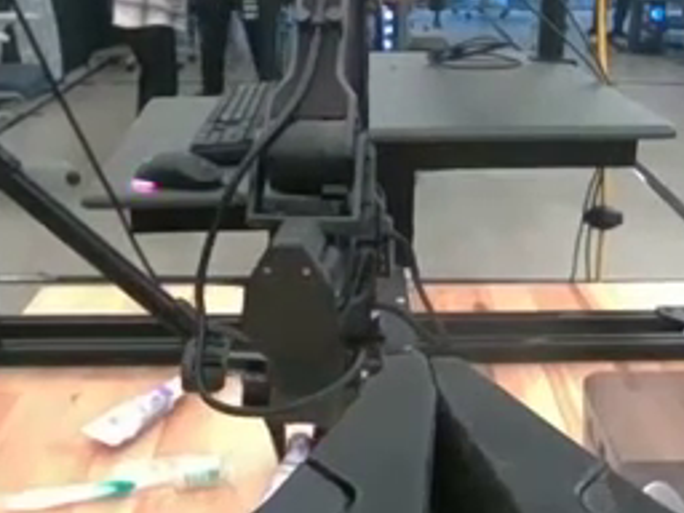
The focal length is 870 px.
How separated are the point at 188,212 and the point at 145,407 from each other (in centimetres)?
39.4

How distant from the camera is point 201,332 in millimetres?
672

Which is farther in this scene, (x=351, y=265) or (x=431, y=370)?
(x=351, y=265)

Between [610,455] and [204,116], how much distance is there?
0.971 meters

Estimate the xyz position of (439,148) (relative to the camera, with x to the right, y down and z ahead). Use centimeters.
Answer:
(12.6, -13.9, 110.5)

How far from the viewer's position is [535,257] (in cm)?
322.6

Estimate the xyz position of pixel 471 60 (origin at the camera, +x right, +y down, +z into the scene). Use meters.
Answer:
(0.237, -0.357, 1.561)

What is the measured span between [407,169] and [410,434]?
3.438 ft

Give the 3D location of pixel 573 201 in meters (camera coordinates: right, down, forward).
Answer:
(1.021, -0.242, 3.785)

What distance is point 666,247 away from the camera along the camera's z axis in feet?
10.817

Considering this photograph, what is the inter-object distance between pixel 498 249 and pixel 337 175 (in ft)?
9.100

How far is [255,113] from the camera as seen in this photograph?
1367 millimetres

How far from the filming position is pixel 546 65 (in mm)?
1505

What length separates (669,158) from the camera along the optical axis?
4.340 metres

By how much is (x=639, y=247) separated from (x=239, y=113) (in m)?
2.336

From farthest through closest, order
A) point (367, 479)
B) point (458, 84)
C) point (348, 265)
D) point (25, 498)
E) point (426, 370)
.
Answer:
1. point (458, 84)
2. point (25, 498)
3. point (348, 265)
4. point (426, 370)
5. point (367, 479)

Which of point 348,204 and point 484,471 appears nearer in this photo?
point 484,471

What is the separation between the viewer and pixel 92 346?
846 mm

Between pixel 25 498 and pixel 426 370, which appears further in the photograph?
pixel 25 498

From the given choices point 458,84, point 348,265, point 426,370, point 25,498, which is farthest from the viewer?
point 458,84

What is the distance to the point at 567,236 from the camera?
3419 mm

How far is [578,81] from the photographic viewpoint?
138.1cm

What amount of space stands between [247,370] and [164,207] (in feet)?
1.680
